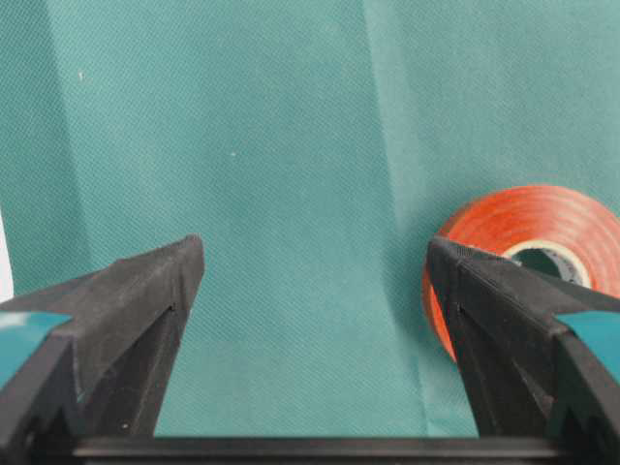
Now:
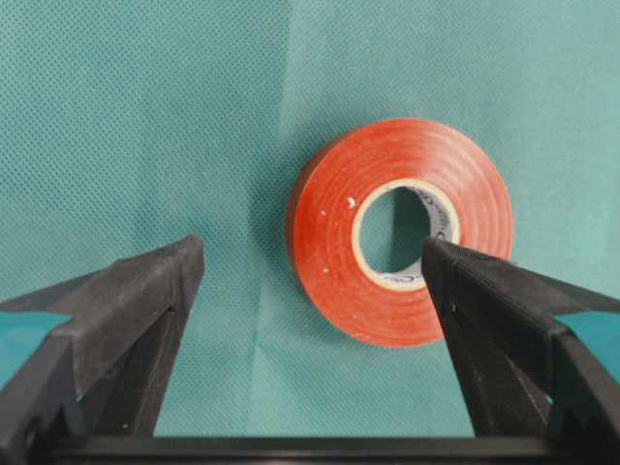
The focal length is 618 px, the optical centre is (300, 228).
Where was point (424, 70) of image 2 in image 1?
[523, 134]
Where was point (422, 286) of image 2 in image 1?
hidden
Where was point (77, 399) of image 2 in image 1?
on the gripper
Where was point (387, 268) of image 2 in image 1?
hidden
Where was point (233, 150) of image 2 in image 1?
[365, 250]
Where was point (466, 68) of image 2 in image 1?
[564, 121]
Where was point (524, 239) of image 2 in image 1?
out of view
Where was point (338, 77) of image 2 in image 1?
[444, 162]
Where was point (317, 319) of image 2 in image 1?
hidden
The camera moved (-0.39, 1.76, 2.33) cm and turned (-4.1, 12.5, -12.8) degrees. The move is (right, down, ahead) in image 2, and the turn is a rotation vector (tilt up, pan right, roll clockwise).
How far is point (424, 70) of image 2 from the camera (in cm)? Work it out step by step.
In image 1: (523, 134)
Lens distortion: small
Corrected for the turn = (523, 134) rotated by (4.1, -12.5, 12.8) degrees = (401, 130)
Parallax in y = 130 - 70 = 60 px
Pixels from centre = 130 - 228 = -98 px
Depth = (focal length · move down - pixels from centre · move ahead) / parallax = (618 · 1.76 - (-98) · 2.33) / 60 = (1087.68 - (-228.34)) / 60 = 1316.02 / 60 = 21.9 cm
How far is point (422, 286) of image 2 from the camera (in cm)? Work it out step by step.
In image 1: hidden, so can't triangulate
Depth ≈ 20.5 cm
